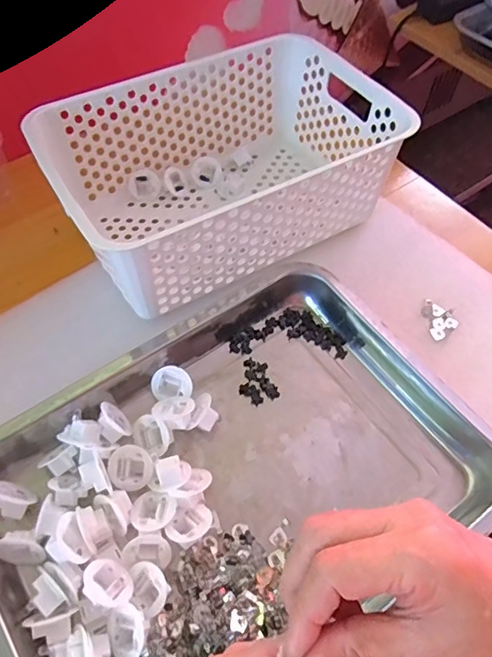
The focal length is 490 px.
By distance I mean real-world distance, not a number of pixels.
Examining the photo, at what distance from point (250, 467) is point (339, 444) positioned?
0.258ft

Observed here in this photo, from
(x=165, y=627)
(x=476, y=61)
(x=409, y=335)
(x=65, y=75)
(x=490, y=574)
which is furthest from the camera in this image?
(x=476, y=61)

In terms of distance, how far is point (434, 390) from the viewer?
419 millimetres

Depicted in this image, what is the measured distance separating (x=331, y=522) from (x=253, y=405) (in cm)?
21.0

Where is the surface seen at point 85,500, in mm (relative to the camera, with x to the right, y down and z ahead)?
(-124, 132, 379)

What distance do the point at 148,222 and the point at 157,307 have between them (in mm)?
140

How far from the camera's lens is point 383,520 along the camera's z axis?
23.2cm

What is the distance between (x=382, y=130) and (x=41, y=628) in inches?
20.60

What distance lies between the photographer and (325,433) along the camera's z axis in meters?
0.43

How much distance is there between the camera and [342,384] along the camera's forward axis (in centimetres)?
45.2

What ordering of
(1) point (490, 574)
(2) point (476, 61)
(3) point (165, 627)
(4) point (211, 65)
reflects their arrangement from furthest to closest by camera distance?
(2) point (476, 61) > (4) point (211, 65) > (3) point (165, 627) > (1) point (490, 574)

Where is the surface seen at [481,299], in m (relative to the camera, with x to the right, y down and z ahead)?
(0.243, -0.030, 0.508)

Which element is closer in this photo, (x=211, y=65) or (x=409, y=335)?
(x=409, y=335)

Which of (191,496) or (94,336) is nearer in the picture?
(191,496)

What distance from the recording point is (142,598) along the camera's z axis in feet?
1.15

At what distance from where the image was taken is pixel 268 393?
0.45 m

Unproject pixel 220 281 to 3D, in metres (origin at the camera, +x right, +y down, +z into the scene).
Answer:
(-0.025, -0.047, 0.487)

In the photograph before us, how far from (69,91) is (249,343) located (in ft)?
1.50

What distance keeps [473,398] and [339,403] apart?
0.12 m

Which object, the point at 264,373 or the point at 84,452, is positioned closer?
the point at 84,452

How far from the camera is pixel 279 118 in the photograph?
62.7 centimetres

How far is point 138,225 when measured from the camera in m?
0.56

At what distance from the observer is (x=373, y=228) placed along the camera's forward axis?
564 mm
